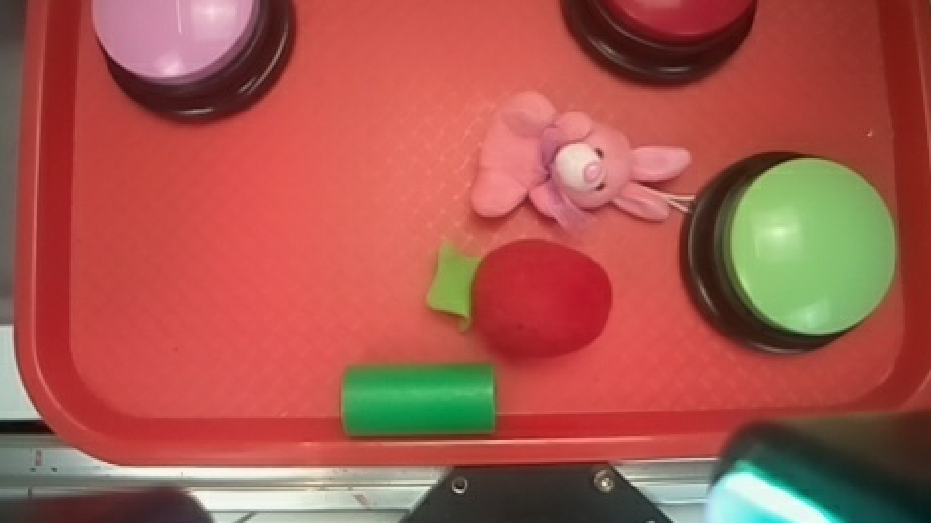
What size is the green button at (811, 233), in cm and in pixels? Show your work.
Actual span ≈ 7.0 cm
Opposite edges: (811, 158), (811, 334)
Span in the image = 334 − 158 = 176 px
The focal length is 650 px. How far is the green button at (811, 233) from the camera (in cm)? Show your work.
Depth = focal length × actual span / span in the image = 650 × 7.0 / 176 = 25.9 cm
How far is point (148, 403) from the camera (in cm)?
27.7
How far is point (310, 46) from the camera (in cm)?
28.7
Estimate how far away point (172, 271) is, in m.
0.281
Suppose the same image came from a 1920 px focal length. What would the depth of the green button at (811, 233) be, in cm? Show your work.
Depth = focal length × actual span / span in the image = 1920 × 7.0 / 176 = 76.4 cm
